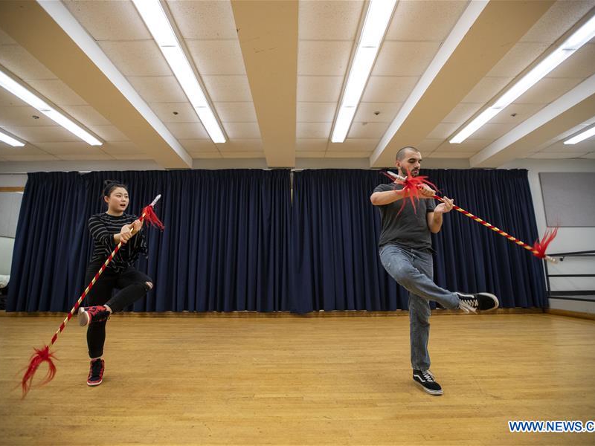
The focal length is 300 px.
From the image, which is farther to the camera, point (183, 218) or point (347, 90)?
point (183, 218)

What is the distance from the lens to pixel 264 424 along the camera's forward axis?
1.44 meters

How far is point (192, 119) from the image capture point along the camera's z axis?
4526 millimetres

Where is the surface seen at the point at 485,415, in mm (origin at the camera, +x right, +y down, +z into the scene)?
(945, 973, 1521)

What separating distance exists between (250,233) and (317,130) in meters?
2.25

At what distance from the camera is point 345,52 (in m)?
3.20

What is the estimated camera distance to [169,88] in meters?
3.77

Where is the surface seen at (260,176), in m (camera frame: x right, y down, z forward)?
(-0.75, -0.94, 5.98)

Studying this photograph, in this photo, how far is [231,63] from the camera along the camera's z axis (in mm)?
3351

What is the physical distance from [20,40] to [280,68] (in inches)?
92.9

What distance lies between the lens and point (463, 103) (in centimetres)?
419

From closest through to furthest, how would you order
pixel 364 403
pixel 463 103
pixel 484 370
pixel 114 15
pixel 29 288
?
pixel 364 403, pixel 484 370, pixel 114 15, pixel 463 103, pixel 29 288

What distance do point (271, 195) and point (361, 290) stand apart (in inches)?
97.9

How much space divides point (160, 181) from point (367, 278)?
14.7 feet

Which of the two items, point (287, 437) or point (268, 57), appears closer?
point (287, 437)

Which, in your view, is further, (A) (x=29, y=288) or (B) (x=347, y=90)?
(A) (x=29, y=288)

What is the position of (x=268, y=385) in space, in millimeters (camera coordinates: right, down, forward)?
(-195, 1071, 1955)

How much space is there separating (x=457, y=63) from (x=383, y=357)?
296 centimetres

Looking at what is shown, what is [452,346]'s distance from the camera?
306cm

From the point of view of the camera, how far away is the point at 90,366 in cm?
217

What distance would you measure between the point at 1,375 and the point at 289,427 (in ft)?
7.50

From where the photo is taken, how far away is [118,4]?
2.57 metres

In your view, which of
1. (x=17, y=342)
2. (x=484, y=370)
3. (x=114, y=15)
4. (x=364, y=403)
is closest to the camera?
(x=364, y=403)
